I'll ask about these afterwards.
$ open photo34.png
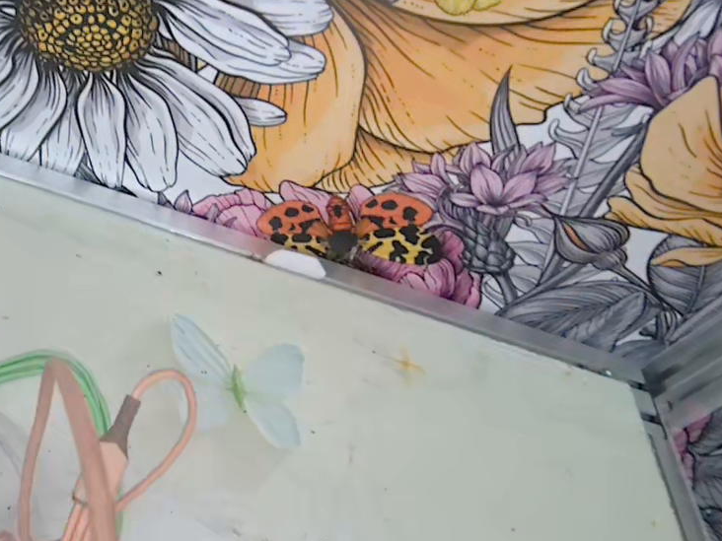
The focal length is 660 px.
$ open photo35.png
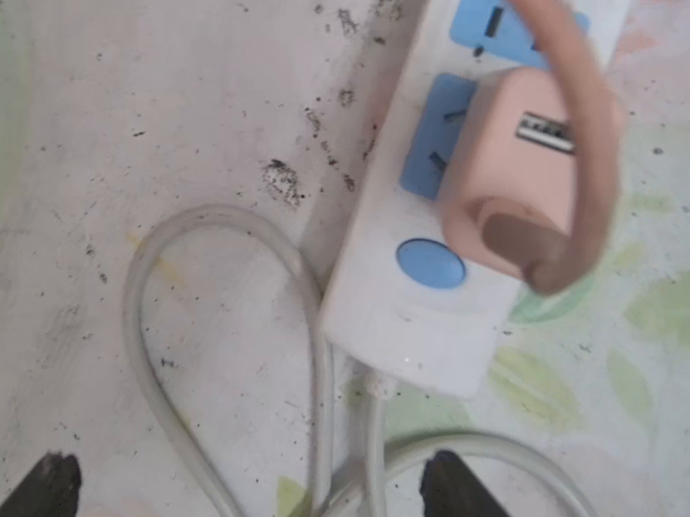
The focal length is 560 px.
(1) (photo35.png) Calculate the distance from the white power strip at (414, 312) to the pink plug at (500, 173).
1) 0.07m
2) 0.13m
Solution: 1
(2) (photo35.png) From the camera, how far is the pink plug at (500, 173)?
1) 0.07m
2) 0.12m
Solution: 2
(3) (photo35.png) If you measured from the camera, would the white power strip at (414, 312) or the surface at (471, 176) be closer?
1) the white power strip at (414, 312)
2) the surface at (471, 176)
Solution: 2
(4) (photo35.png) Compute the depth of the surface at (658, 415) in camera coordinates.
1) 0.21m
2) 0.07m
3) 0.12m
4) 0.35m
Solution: 1
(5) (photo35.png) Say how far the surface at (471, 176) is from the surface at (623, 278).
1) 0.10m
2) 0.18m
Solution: 1
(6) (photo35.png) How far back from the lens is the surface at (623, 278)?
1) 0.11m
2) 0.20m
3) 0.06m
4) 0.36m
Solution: 2
